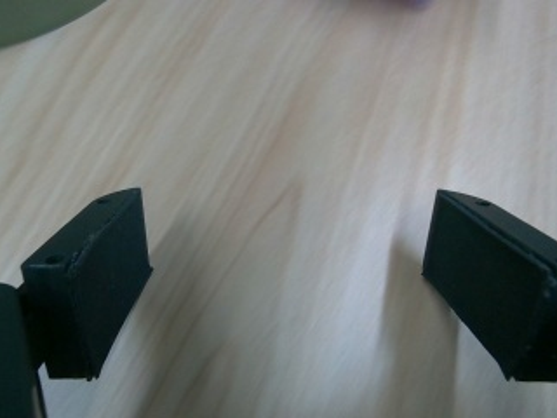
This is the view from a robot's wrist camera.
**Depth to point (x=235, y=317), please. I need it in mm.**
about 97 mm

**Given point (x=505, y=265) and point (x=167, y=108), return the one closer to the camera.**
point (x=505, y=265)

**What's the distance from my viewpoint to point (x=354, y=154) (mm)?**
about 122 mm

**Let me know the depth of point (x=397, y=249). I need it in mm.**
about 108 mm

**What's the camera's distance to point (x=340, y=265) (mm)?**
about 105 mm

